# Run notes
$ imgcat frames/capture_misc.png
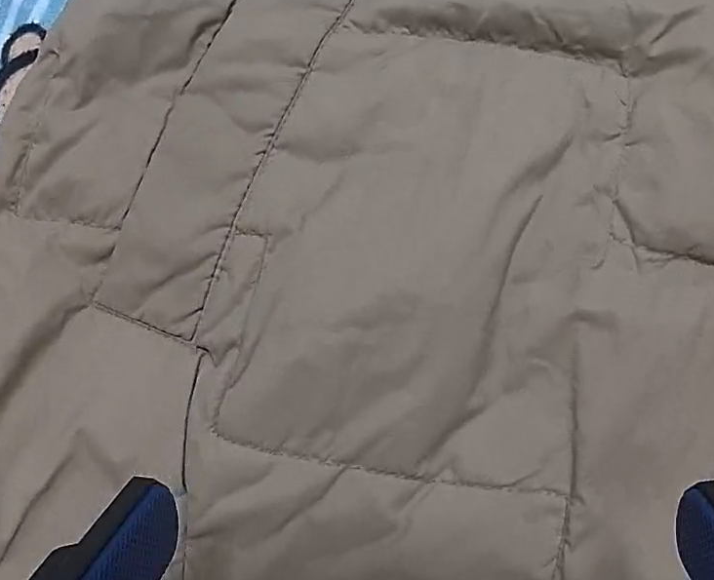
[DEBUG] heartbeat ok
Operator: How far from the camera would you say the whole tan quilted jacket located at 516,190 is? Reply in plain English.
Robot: Looking through the camera, the whole tan quilted jacket located at 516,190 is about 18 centimetres away.
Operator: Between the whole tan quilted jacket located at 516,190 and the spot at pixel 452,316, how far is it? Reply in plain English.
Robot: The distance of the spot at pixel 452,316 from the whole tan quilted jacket located at 516,190 is about 4 centimetres.
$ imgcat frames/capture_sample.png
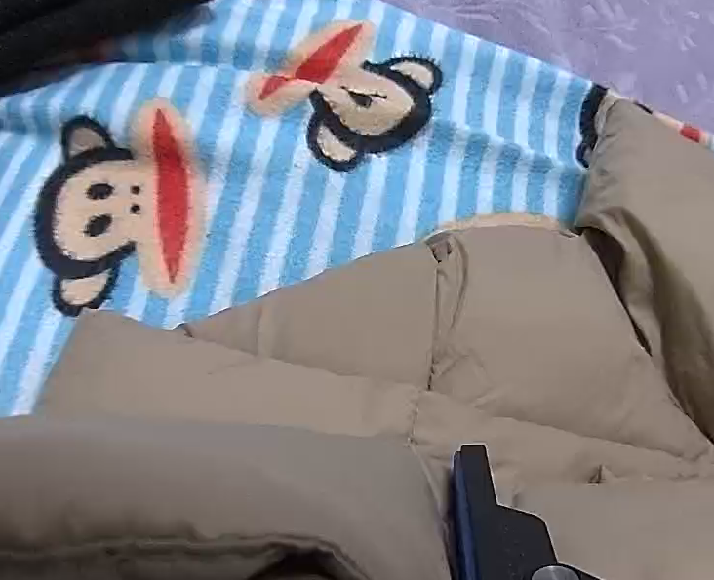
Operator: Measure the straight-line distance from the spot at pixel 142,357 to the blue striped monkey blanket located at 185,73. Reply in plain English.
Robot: As the crow flies, the spot at pixel 142,357 to the blue striped monkey blanket located at 185,73 is 14 centimetres.
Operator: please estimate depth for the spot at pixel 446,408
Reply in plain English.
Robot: Relative to the camera, the spot at pixel 446,408 sits at a depth of 16 centimetres.
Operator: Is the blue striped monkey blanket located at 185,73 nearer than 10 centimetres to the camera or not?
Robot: No
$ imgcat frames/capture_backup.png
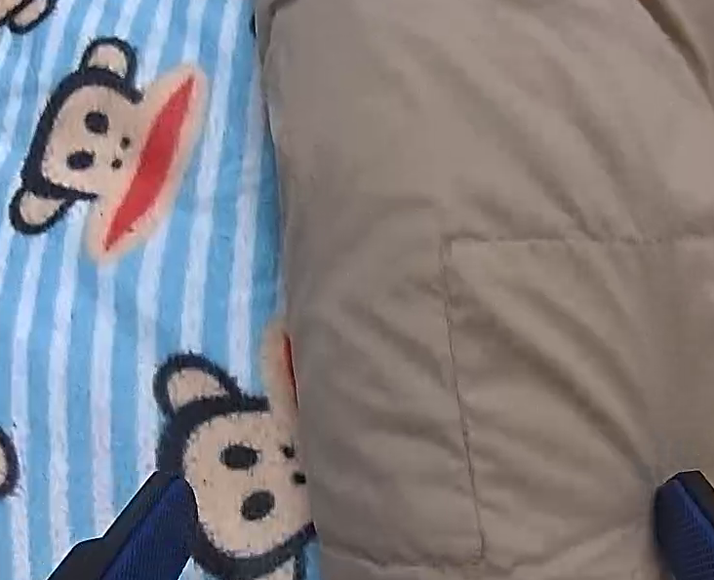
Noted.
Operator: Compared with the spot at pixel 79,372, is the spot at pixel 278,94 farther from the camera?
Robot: No
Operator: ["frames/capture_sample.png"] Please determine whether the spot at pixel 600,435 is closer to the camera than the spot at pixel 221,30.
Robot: Yes
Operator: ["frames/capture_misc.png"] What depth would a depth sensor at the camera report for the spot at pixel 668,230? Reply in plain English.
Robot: The spot at pixel 668,230 has a depth from the camera of 17 centimetres.
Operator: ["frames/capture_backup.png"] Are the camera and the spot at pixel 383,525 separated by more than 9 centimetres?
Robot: Yes
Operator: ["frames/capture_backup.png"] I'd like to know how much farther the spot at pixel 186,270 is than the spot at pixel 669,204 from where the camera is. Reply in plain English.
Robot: Along the optical axis, the spot at pixel 186,270 is offset behind the spot at pixel 669,204 by 9 centimetres.
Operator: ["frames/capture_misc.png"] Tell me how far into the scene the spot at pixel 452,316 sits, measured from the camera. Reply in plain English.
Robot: The camera is separated from the spot at pixel 452,316 by 17 centimetres.
